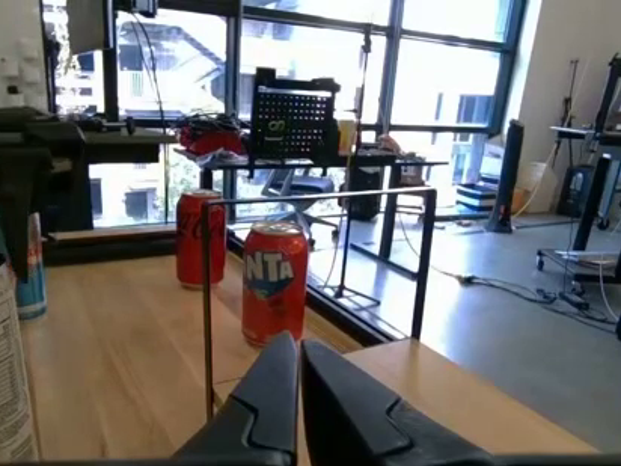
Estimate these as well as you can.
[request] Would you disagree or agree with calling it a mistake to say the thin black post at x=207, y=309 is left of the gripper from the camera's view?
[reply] disagree
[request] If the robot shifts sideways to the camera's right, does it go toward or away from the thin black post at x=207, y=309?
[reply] away from
